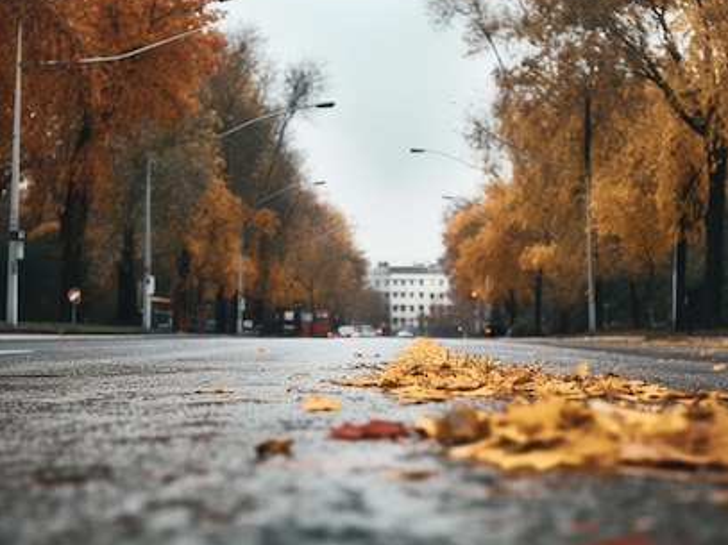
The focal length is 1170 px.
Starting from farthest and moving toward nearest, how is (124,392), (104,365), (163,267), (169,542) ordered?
(163,267), (104,365), (124,392), (169,542)

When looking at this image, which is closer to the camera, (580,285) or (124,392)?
(124,392)

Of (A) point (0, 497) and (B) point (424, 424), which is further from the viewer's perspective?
(B) point (424, 424)

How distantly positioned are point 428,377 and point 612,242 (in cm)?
4531

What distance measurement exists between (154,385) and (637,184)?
3147cm

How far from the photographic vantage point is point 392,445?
3.25 m

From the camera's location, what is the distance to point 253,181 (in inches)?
2364

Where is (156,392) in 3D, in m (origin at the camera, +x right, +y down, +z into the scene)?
(-1.07, 0.62, 6.11)

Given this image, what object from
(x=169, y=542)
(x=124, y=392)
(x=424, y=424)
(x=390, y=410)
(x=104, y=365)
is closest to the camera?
(x=169, y=542)

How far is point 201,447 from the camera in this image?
326 centimetres

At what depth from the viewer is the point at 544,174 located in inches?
1656

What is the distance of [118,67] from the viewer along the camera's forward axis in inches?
1333

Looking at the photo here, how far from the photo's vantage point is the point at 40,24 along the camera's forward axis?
29936 mm

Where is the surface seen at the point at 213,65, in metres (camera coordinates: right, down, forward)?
(-4.72, -6.54, 37.22)

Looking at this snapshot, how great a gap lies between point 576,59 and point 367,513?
3322cm

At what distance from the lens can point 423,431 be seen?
3.47 m

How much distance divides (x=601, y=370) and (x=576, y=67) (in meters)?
25.6

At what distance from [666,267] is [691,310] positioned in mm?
22356

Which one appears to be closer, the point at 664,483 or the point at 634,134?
the point at 664,483

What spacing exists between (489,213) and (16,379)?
59.6 meters

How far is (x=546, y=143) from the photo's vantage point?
40.5m

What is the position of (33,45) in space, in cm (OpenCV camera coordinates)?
(-858, -589, 3087)

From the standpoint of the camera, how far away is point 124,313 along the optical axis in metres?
48.3
